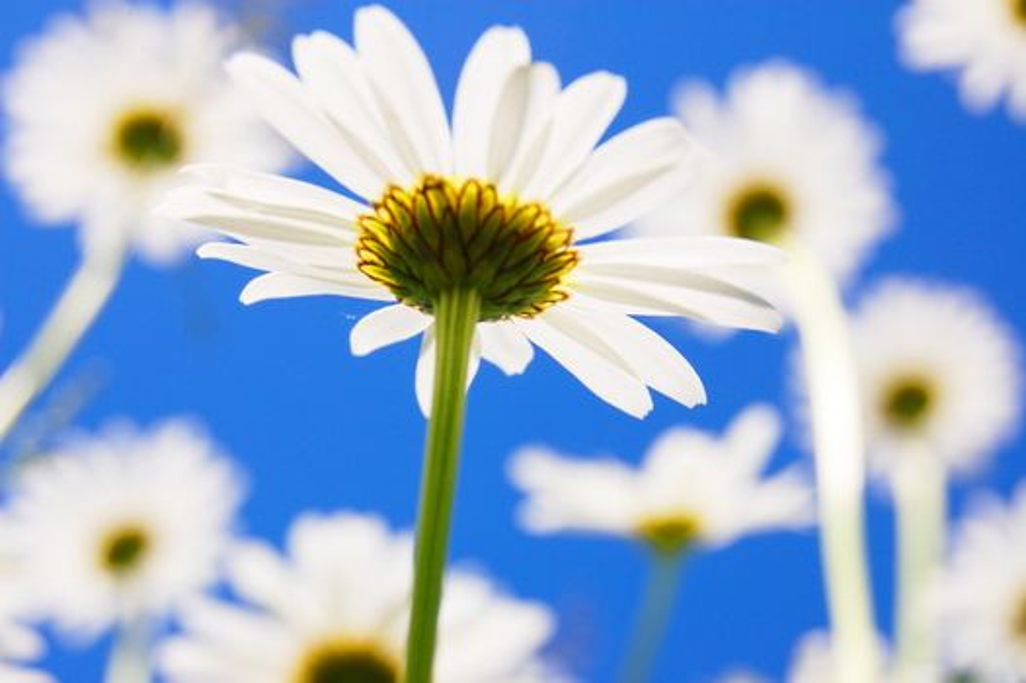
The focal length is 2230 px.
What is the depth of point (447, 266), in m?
0.190
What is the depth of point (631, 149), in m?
0.186
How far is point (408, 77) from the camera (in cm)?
18.6
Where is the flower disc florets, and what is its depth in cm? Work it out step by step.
Location: (467, 246)
Endpoints: (359, 227), (576, 264)
Apparent span = sqrt((576 - 359)^2 + (264 - 227)^2) = 220 px
Physical span ≈ 1.9 cm
Depth = focal length * physical span / apparent span = 2230 * 1.9 / 220 = 19.3 cm
